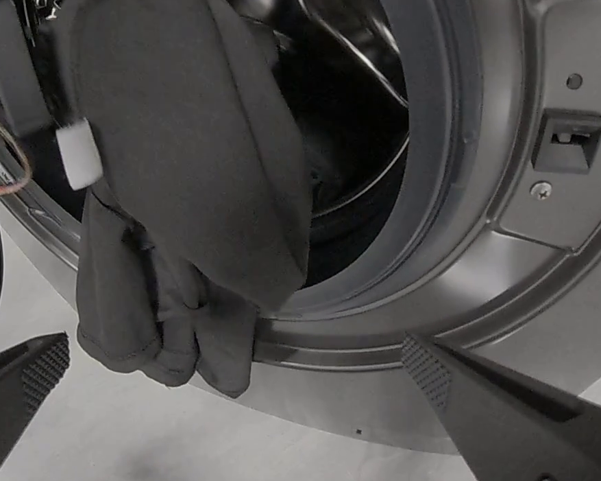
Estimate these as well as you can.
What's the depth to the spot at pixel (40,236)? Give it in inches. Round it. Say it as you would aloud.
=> twelve inches
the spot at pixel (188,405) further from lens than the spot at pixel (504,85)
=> yes
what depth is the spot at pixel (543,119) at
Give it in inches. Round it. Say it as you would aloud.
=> four inches
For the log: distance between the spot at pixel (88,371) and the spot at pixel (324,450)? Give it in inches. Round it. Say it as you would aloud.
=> sixteen inches
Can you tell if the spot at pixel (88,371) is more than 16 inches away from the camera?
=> yes
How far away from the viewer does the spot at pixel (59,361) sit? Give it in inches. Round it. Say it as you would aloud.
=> three inches
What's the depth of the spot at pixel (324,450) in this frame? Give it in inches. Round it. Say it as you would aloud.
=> nineteen inches
